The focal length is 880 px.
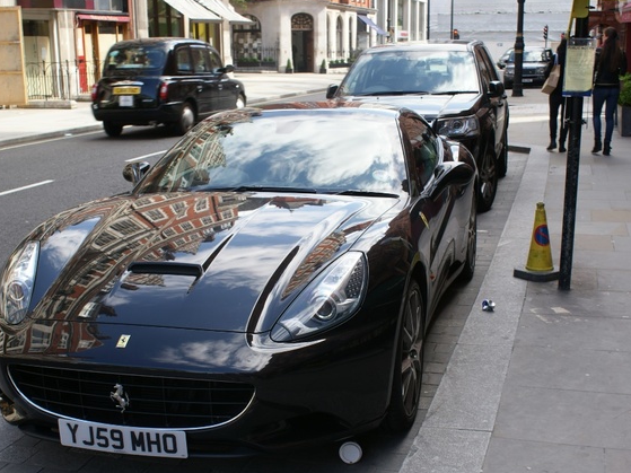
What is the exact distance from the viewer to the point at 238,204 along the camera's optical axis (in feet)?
14.9

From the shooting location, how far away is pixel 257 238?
4081mm

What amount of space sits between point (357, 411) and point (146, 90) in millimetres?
14616

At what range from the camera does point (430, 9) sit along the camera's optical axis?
5324cm

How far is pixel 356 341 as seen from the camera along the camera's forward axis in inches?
139

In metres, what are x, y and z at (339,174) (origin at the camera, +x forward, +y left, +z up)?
(4.90, -0.13, 0.34)

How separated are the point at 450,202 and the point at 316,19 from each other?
184ft

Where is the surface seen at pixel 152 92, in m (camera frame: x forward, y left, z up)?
(17.27, 3.19, 2.83)

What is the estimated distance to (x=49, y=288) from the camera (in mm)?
3827

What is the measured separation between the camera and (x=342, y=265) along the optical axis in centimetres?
377

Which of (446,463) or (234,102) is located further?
(234,102)

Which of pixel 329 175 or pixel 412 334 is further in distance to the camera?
pixel 329 175

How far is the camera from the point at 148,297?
11.9 ft

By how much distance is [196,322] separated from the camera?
347cm

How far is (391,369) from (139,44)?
15.8 m

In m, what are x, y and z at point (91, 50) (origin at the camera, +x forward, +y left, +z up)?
(30.95, 7.85, 6.54)

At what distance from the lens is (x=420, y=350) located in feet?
14.2

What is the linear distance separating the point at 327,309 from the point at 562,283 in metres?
3.27

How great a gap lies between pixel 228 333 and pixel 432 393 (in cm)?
151

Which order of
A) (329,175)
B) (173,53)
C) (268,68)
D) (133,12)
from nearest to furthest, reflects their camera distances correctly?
1. (329,175)
2. (173,53)
3. (133,12)
4. (268,68)

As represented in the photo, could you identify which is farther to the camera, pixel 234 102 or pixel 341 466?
pixel 234 102

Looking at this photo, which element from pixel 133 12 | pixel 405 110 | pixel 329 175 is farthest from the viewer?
pixel 133 12

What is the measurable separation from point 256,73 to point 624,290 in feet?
158
